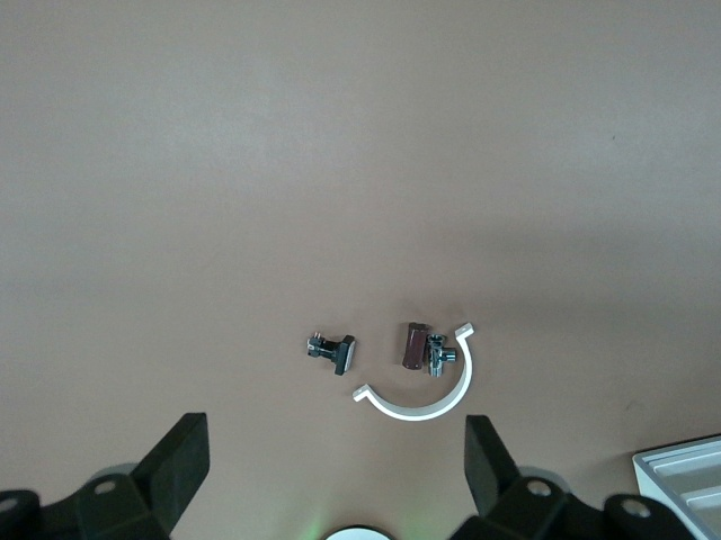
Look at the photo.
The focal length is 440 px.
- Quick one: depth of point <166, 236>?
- 615 millimeters
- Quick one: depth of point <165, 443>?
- 128 millimeters
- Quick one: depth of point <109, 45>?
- 562 millimeters
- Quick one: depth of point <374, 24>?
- 540 millimeters
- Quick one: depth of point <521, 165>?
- 570 millimeters
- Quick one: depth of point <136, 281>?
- 633 millimeters
